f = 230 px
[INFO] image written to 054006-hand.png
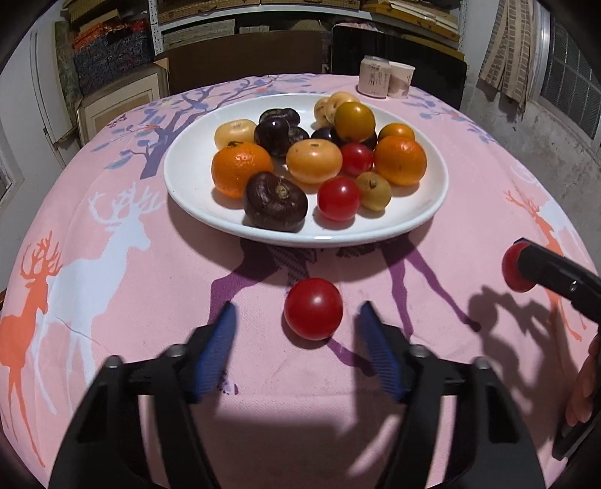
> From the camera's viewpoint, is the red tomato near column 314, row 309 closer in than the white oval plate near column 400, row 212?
Yes
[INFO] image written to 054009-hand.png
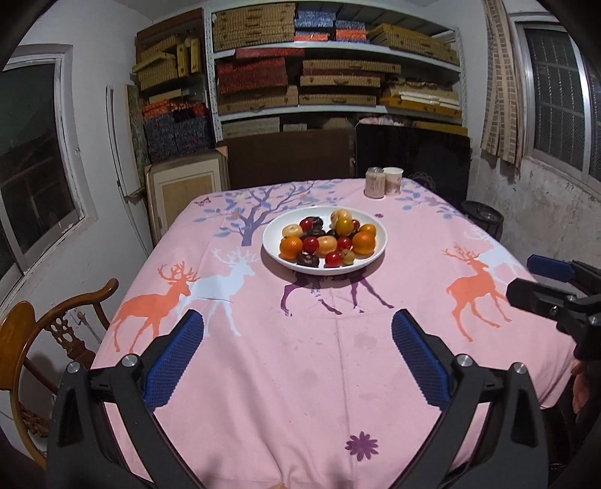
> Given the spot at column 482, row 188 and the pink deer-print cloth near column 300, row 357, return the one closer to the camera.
pink deer-print cloth near column 300, row 357
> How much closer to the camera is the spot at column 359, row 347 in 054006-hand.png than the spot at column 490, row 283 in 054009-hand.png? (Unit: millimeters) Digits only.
221
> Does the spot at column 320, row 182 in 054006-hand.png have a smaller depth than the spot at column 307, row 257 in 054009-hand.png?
Yes
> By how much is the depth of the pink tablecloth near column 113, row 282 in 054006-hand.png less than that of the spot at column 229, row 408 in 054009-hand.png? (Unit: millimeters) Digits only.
81
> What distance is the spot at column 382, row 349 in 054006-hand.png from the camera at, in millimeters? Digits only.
84
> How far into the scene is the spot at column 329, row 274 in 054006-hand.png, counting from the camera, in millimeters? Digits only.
142
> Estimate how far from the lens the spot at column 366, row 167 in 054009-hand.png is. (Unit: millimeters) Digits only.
1429
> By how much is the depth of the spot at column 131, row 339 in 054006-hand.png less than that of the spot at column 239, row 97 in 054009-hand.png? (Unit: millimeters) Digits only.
1128
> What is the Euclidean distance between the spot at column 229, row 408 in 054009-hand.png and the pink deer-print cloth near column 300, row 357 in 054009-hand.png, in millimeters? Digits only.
113
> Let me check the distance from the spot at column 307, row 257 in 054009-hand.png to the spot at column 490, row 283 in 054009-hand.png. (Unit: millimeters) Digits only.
376
